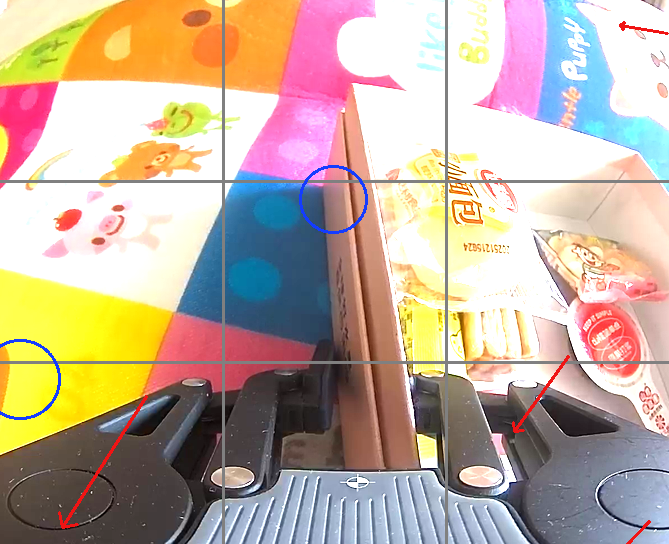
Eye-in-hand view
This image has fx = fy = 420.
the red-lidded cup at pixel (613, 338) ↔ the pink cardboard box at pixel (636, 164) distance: 0.12 m
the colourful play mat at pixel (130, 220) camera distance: 0.20 m
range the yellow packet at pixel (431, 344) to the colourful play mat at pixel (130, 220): 0.16 m
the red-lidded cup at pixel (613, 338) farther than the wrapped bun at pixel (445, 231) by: 0.03 m
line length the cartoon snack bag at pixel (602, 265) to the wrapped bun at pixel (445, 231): 0.11 m
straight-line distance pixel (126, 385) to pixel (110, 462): 0.10 m
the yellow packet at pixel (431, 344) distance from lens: 0.16 m
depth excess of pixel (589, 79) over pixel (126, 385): 0.13 m
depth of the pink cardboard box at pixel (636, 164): 0.21 m
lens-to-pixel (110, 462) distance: 0.06 m
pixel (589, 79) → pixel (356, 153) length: 0.27 m
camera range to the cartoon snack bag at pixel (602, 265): 0.19 m
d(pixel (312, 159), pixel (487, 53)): 0.17 m
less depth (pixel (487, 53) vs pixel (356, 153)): pixel (356, 153)
